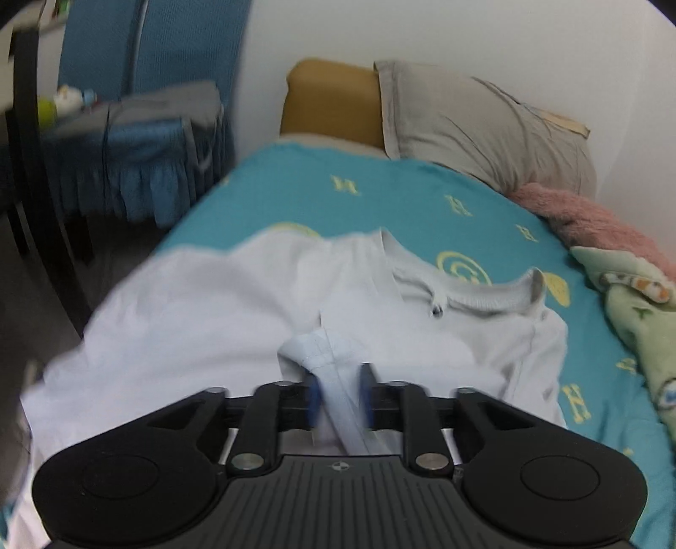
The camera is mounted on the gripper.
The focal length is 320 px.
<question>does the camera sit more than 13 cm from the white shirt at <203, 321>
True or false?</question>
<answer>True.</answer>
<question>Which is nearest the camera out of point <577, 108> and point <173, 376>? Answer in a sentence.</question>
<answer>It's point <173, 376>.</answer>
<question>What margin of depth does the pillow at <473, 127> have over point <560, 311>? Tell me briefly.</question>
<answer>Roughly 21.8 cm.</answer>
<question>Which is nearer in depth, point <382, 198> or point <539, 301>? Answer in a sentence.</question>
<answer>Point <539, 301> is closest.</answer>
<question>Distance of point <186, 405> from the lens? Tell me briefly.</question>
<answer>Roughly 8.0 cm.</answer>
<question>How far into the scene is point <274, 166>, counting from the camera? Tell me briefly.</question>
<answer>Approximately 47.8 cm.</answer>
